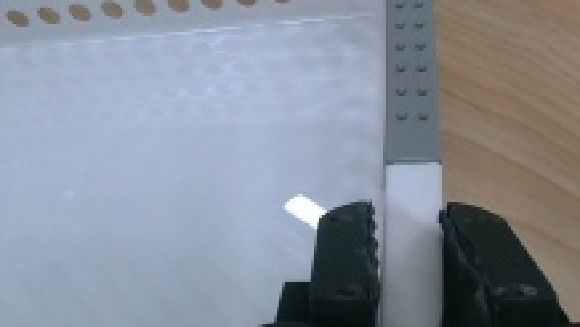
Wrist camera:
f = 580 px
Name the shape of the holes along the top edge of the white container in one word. Oval
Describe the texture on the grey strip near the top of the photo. It has rows of small raised bumps.
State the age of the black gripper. Can't tell from the photo.
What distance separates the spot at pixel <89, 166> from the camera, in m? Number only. 0.228
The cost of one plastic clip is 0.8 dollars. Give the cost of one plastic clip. 0.8 dollars
